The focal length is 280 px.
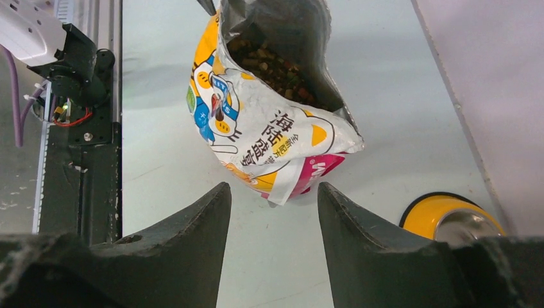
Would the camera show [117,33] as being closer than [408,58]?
Yes

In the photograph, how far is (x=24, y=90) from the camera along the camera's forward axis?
0.52 metres

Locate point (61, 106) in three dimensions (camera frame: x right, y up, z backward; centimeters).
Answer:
(-39.7, 9.0, -51.0)

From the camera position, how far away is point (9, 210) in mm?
450

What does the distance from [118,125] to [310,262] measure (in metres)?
0.43

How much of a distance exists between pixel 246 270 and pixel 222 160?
0.20 meters

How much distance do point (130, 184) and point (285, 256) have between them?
0.30m

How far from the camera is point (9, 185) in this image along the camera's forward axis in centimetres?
46.3

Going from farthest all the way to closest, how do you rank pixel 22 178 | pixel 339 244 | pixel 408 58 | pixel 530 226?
pixel 408 58 > pixel 530 226 > pixel 22 178 > pixel 339 244

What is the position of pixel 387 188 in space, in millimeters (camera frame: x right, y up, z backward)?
(222, -68, -540)

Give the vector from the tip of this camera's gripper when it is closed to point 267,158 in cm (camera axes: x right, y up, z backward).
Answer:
(-0.7, 1.2, -18.8)

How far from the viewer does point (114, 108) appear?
0.53m

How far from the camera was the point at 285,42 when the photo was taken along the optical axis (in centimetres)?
39.6

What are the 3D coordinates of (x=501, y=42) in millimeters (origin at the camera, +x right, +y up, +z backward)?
(436, 216, -524)

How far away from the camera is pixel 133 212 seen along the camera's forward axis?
47.4 centimetres

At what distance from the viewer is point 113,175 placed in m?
0.49

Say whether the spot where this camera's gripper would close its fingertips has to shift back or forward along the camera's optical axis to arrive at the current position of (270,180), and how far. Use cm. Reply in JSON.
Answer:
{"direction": "forward", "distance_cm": 23.8}

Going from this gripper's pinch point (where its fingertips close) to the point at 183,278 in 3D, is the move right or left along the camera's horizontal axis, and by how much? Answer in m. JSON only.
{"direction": "left", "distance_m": 0.024}

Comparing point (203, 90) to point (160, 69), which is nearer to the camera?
point (203, 90)

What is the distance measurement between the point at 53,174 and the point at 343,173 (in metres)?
0.52

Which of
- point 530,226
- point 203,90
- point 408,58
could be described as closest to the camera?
point 203,90

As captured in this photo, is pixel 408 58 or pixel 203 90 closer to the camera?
pixel 203 90

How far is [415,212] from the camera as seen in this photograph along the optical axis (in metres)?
0.52

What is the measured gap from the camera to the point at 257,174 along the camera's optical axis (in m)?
0.38

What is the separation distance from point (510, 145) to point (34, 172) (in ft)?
2.88

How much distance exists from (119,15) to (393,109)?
632mm

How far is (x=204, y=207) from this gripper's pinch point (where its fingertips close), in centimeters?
5.1
